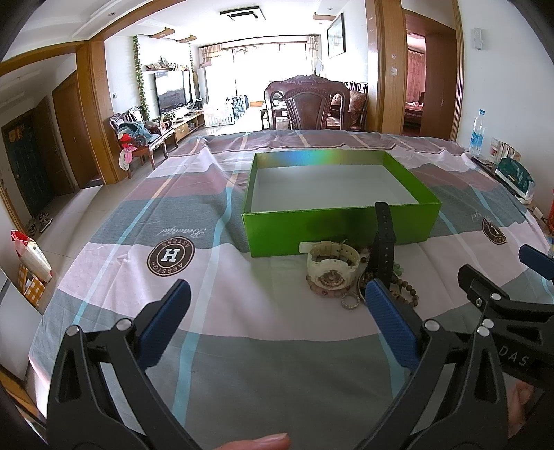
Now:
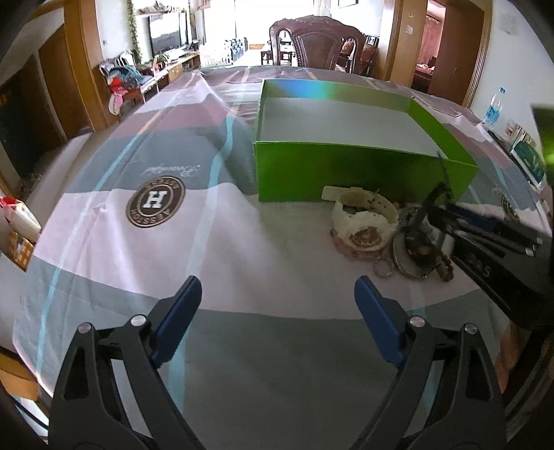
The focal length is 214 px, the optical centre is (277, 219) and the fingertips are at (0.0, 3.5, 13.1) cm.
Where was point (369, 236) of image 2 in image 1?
[334, 277]
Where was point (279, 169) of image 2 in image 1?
[263, 233]
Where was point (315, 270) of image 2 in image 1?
[293, 306]
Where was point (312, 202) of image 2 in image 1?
[293, 255]
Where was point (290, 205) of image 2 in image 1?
[275, 258]
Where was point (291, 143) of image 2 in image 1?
[273, 212]
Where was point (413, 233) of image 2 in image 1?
[378, 271]
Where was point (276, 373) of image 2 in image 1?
[260, 382]
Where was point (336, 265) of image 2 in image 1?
[309, 302]
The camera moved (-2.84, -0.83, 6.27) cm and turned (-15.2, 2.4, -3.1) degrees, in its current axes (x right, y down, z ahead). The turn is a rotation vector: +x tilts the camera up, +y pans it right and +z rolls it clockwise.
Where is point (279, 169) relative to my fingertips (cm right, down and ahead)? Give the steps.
In image 1: (263, 233)
Lens distortion: small
Without the rotation = (263, 233) rotated by (15.2, -2.4, 3.1) degrees = (254, 175)
Shift in x = 254 - 279 = -25 px
Pixels from centre = 254 - 277 = -23 px
Depth = (focal length * move right - pixels from centre * move ahead) / shift = (214 * (-2.84) - (-23) * 6.27) / (-25) = (-607.76 - (-144.21)) / (-25) = -463.55 / (-25) = 18.5 cm
Right of the camera = (x - centre x) * depth / focal length = (279 - 277) * 18.5 / 214 = 0.2 cm
Down from the camera = (y - centre y) * depth / focal length = (169 - 219) * 18.5 / 214 = -4.3 cm
From the fingertips = (right, down, depth) - fingertips = (0.2, -4.3, 18.5) - (0.0, 3.5, 13.1) = (0.2, -7.8, 5.4) cm
Would the fingertips close on that exact spot? no
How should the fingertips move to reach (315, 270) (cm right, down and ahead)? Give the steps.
In image 1: (293, 306)
Lens distortion: small
Without the rotation = (293, 306) rotated by (15.2, -2.4, 3.1) degrees = (280, 245)
Shift in x = 280 - 315 = -35 px
Pixels from centre = 280 - 277 = 3 px
Depth = (focal length * move right - pixels from centre * move ahead) / shift = (214 * (-2.84) - 3 * 6.27) / (-35) = (-607.76 - 18.81) / (-35) = -626.57 / (-35) = 17.9 cm
Right of the camera: about 3.3 cm
Down from the camera: about 4.4 cm
From the fingertips = (right, down, depth) - fingertips = (3.3, 4.4, 17.9) - (0.0, 3.5, 13.1) = (3.3, 0.9, 4.8) cm
Would the fingertips close on that exact spot? no
